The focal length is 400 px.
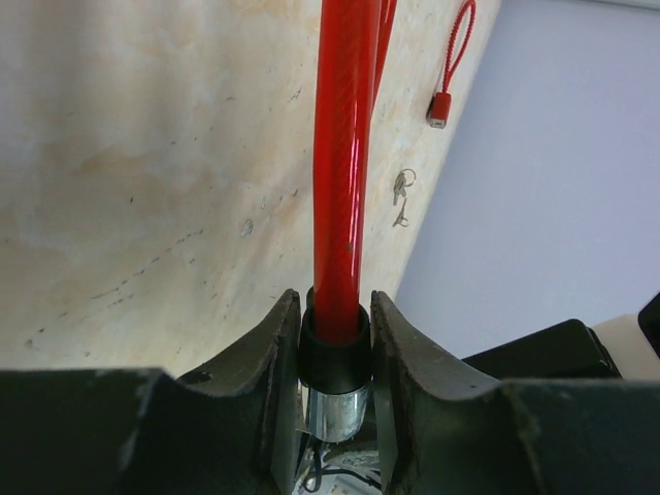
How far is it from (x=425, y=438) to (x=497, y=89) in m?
0.821

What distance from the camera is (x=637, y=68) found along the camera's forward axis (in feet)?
2.239

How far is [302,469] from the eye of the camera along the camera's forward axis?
1.489ft

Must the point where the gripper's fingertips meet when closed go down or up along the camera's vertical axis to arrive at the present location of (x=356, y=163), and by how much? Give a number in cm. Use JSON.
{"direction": "up", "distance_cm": 4.1}

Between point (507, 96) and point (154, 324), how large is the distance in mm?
776

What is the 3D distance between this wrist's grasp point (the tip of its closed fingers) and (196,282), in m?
0.061

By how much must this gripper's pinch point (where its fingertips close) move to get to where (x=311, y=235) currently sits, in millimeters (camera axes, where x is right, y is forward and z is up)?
(-16, 115, 27)

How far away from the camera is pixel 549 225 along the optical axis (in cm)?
71.8

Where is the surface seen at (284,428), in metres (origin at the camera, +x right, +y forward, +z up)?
(-0.011, 0.087, -0.039)

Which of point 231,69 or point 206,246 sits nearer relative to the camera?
point 231,69

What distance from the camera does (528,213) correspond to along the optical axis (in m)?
0.729

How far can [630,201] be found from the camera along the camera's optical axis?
0.680 meters

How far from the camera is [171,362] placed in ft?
0.554

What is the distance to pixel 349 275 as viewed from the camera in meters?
0.115

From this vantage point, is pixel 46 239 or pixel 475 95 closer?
pixel 46 239

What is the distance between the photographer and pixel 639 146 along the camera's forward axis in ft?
2.224

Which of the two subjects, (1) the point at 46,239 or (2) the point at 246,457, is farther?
(1) the point at 46,239

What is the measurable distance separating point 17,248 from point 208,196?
6.8cm

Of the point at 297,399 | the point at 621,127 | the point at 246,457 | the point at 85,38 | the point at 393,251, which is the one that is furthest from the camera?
the point at 621,127

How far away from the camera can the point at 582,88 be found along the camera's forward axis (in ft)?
2.322

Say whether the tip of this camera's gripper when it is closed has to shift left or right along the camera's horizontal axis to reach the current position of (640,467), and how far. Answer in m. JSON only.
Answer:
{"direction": "right", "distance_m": 0.021}

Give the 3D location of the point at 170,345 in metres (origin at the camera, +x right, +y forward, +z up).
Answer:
(-0.068, 0.165, -0.040)

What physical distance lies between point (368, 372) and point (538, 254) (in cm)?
69.5

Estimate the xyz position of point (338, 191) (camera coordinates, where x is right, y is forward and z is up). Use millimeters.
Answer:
(1, 107, 15)

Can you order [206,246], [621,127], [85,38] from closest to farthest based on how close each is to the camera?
[85,38], [206,246], [621,127]

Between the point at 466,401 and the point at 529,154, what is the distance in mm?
790

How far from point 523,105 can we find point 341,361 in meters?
0.768
